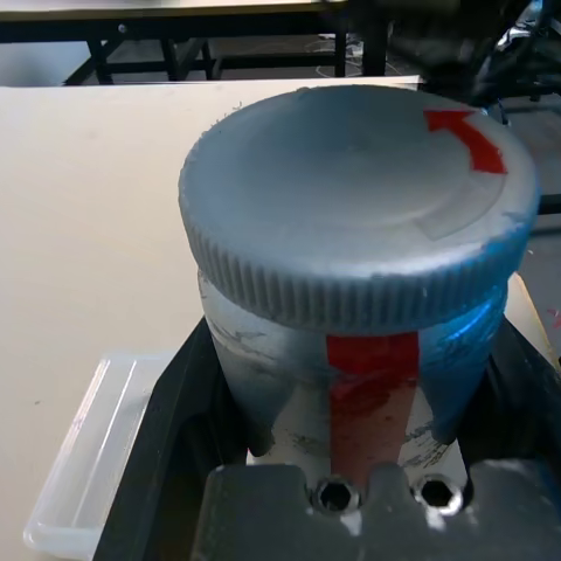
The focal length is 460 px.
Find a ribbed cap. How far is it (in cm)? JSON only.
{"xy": [348, 209], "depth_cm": 6.7}
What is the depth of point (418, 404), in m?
0.080
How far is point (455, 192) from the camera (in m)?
0.068
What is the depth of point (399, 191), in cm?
6.9
